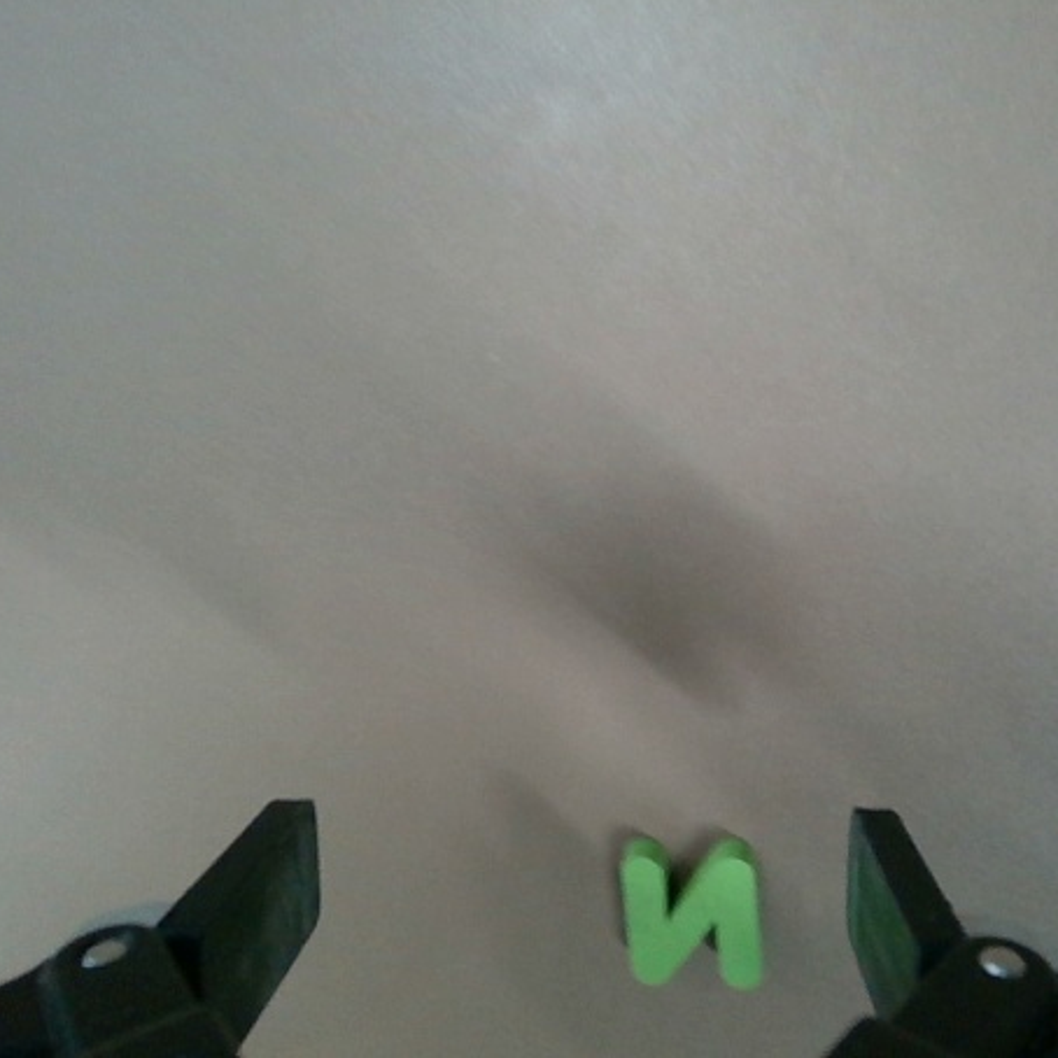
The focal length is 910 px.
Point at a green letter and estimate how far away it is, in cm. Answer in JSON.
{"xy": [718, 900], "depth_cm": 20.3}
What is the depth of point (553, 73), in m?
0.182
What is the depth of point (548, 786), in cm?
21.1
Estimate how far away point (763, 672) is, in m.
0.198
